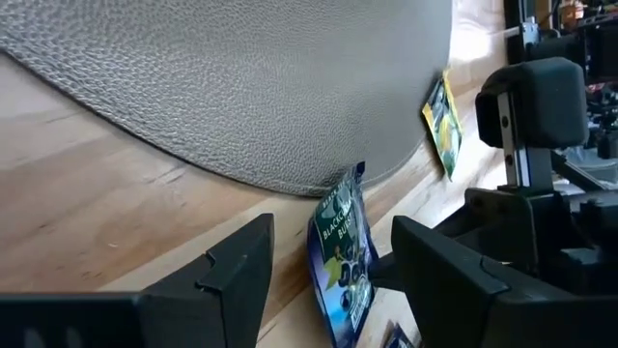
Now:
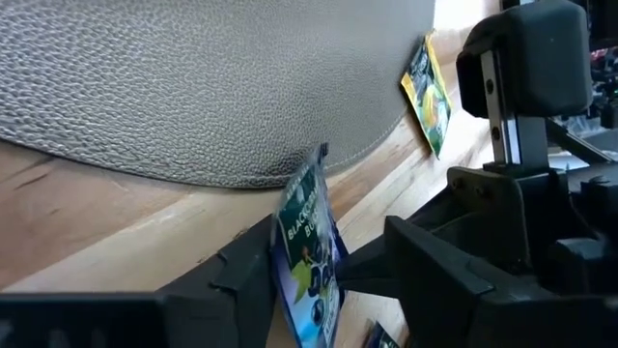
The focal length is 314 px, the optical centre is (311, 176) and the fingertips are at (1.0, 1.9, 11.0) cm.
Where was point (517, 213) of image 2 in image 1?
[528, 225]
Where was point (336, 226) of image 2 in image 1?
[370, 233]
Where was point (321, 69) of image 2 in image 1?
[362, 99]
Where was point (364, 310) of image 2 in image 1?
[389, 310]
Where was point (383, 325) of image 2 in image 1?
[402, 327]
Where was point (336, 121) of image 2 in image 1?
[372, 143]
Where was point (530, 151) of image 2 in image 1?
[538, 176]
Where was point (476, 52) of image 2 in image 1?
[494, 93]
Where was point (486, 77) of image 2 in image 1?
[501, 114]
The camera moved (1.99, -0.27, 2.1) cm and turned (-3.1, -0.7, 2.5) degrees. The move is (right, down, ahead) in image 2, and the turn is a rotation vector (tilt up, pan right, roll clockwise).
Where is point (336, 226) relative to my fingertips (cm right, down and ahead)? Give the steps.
Same point in image 1: (370, 233)
Lens distortion: small
Corrected for the turn = (370, 233) rotated by (3.1, 0.7, -2.5) degrees = (376, 213)
Disparity in x = 376 - 336 = 40 px
Pixels from centre = 376 - 311 = 65 px
Depth = (focal length · move right - pixels from centre · move ahead) / disparity = (314 · 1.99 - 65 · 2.1) / 40 = (624.86 - 136.5) / 40 = 488.36 / 40 = 12.2 cm
Right of the camera = (x - centre x) · depth / focal length = (336 - 311) · 12.2 / 314 = 1.0 cm
Down from the camera = (y - centre y) · depth / focal length = (226 - 176) · 12.2 / 314 = 1.9 cm
From the fingertips = (right, down, depth) - fingertips = (1.0, 1.9, 12.2) - (1.0, 1.9, 11.0) = (0.0, 0.0, 1.2) cm
Would closing now pinch that exact spot? maybe
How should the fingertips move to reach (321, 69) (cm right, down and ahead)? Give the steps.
Same point in image 1: (362, 99)
Lens distortion: small
Corrected for the turn = (362, 99) rotated by (3.1, 0.7, -2.5) degrees = (363, 78)
Disparity in x = 363 - 321 = 42 px
Pixels from centre = 363 - 311 = 52 px
Depth = (focal length · move right - pixels from centre · move ahead) / disparity = (314 · 1.99 - 52 · 2.1) / 42 = (624.86 - 109.2) / 42 = 515.66 / 42 = 12.3 cm
Right of the camera = (x - centre x) · depth / focal length = (321 - 311) · 12.3 / 314 = 0.4 cm
Down from the camera = (y - centre y) · depth / focal length = (69 - 176) · 12.3 / 314 = -4.2 cm
From the fingertips = (right, down, depth) - fingertips = (0.4, -4.2, 12.3) - (1.0, 1.9, 11.0) = (-0.6, -6.1, 1.3) cm
Would closing now pinch that exact spot? no
